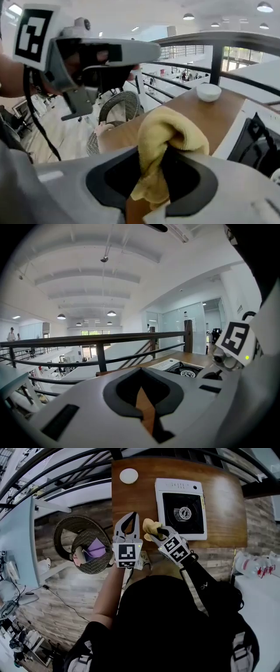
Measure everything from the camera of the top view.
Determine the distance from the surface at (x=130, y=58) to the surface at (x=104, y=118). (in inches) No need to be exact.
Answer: around 34 in
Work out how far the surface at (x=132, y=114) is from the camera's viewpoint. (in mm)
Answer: around 744 mm
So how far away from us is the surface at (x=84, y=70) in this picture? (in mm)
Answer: around 102 mm
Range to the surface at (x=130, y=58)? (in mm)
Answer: around 100 mm
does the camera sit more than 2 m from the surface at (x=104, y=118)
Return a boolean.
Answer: false
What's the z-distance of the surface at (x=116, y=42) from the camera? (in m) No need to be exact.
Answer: around 0.09 m
